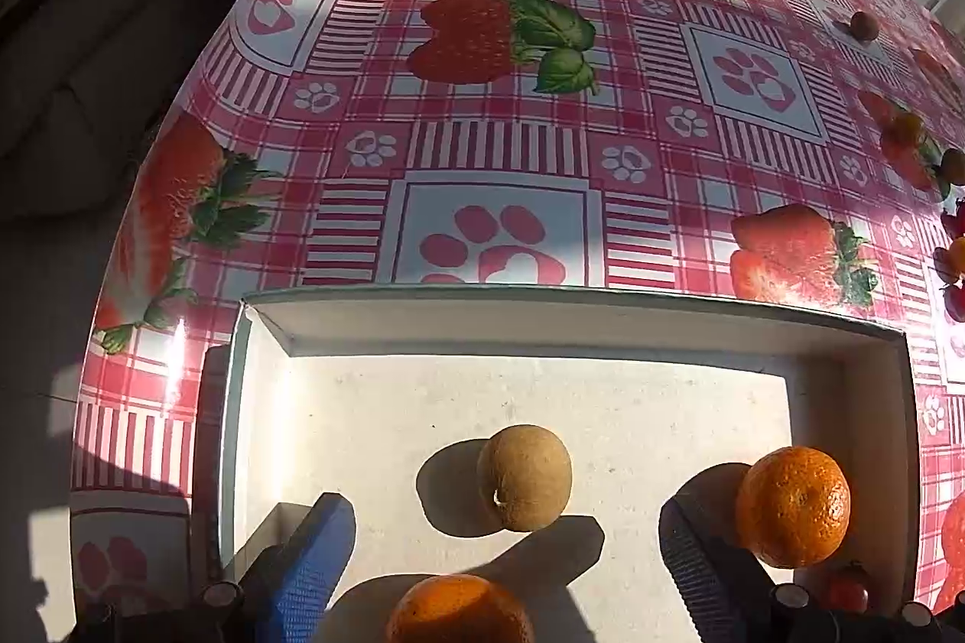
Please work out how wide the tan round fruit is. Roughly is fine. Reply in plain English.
Probably around 2 centimetres.
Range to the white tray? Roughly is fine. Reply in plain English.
About 13 centimetres from the camera.
